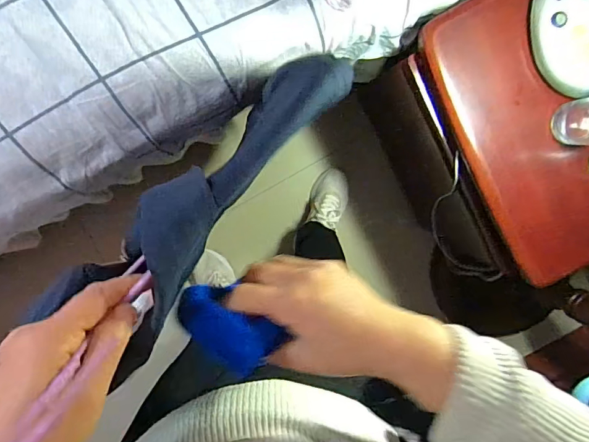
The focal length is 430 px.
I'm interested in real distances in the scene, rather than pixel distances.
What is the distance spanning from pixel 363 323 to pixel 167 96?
0.482 metres

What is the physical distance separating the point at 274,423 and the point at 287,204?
898 mm

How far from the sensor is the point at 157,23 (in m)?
0.576

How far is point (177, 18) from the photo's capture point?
22.77 inches

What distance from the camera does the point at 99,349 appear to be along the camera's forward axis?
9.37 inches

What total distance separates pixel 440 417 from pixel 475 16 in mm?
577

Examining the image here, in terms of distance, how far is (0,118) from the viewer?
584 mm

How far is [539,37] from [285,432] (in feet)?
2.138

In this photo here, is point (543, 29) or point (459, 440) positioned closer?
point (459, 440)

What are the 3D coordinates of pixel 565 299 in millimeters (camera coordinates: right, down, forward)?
(605, 176, 978)

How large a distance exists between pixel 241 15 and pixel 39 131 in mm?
332

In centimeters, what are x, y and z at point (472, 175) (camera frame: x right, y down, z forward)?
(29.4, -7.5, 71.6)

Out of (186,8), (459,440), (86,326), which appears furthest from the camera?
(186,8)

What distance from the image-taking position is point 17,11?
560 millimetres

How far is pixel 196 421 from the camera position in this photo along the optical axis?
36.0cm

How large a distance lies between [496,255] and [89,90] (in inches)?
28.36

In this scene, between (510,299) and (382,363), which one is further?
(510,299)

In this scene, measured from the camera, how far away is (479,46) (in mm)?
634

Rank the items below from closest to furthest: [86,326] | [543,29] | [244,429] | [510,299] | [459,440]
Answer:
[86,326] → [459,440] → [244,429] → [543,29] → [510,299]

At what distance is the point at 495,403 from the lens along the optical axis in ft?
0.876

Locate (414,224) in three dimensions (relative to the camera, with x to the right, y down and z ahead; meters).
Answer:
(0.356, 0.011, 1.286)

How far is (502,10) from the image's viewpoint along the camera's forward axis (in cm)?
62.6

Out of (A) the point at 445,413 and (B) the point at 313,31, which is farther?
(B) the point at 313,31
